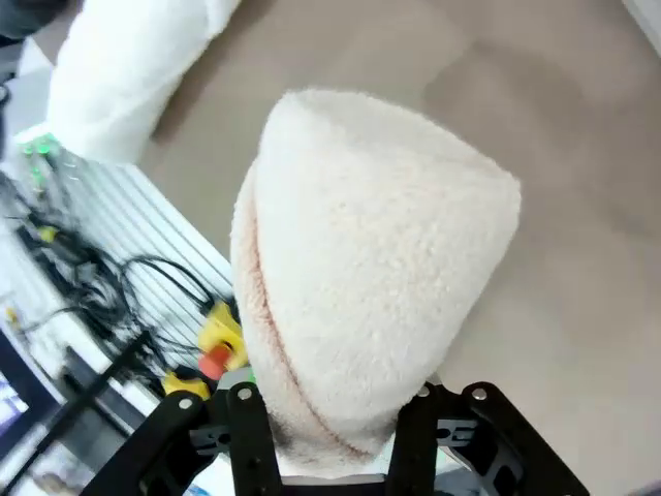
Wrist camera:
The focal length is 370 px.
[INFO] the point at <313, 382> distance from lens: 98 millimetres.
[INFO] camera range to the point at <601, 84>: 146 millimetres.
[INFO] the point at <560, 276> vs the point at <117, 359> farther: The point at <117, 359>.
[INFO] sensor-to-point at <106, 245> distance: 561 millimetres.
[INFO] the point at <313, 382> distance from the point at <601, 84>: 200 millimetres.
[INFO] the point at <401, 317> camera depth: 86 millimetres.
